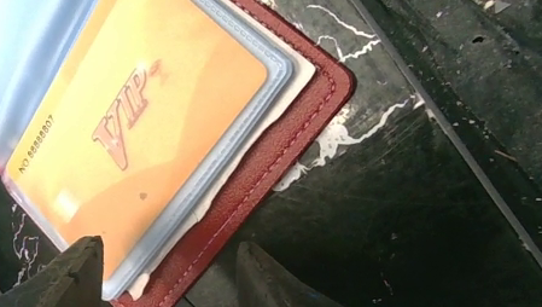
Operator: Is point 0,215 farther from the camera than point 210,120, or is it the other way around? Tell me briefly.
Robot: Point 0,215.
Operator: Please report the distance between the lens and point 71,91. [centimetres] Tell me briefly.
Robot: 15.4cm.
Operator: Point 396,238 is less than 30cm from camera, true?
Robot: Yes
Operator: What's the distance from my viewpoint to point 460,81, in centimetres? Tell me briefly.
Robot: 14.1cm.
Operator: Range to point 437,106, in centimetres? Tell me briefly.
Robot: It's 14.1cm away.
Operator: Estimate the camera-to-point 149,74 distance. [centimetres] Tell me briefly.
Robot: Estimated at 14.5cm.
